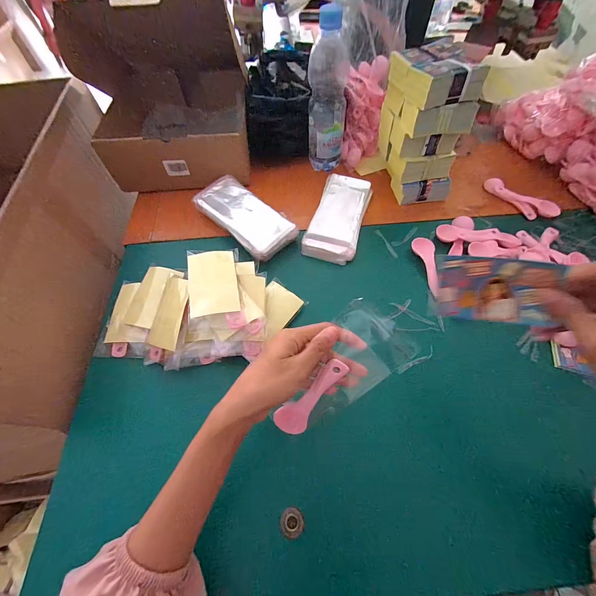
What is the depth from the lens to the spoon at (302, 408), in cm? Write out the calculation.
Edges: (280, 430), (348, 366)
Physical size across the view ≈ 9.4 cm
Size in the image = √((348 − 280)² + (430 − 366)²) = 93 px
Focal length ≈ 280 px
Depth = focal length × physical size ÷ size in the image = 280 × 9.4 ÷ 93 = 28.3 cm
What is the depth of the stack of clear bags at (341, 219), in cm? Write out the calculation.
Edges: (349, 176), (326, 261)
Physical size across the view ≈ 16.2 cm
Size in the image = √((349 − 326)² + (261 − 176)²) = 88 px
Depth = focal length × physical size ÷ size in the image = 280 × 16.2 ÷ 88 = 51.5 cm
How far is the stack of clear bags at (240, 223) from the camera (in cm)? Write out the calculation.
Edges: (210, 184), (282, 248)
Physical size across the view ≈ 17.1 cm
Size in the image = √((282 − 210)² + (248 − 184)²) = 96 px
Depth = focal length × physical size ÷ size in the image = 280 × 17.1 ÷ 96 = 49.9 cm
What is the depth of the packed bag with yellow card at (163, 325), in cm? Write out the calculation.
Edges: (176, 274), (154, 363)
Physical size across the view ≈ 12.3 cm
Size in the image = √((176 − 154)² + (363 − 274)²) = 92 px
Depth = focal length × physical size ÷ size in the image = 280 × 12.3 ÷ 92 = 37.4 cm
